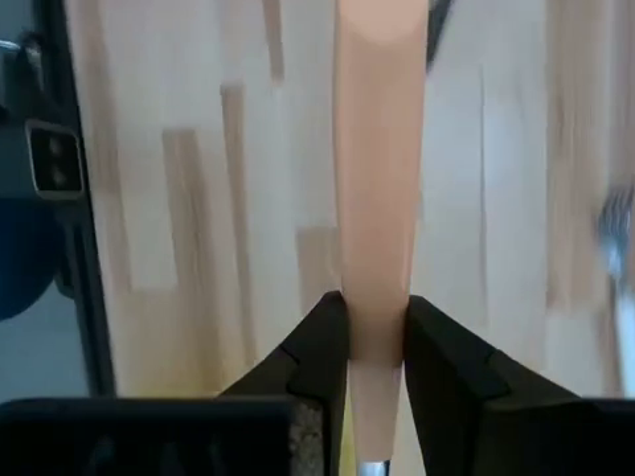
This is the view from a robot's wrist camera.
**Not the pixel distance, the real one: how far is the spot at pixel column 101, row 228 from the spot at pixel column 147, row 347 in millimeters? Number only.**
92

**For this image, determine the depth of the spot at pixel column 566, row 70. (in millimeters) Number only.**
287

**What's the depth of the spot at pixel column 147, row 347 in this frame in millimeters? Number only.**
313

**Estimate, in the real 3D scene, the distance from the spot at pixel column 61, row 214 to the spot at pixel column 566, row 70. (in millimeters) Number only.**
362

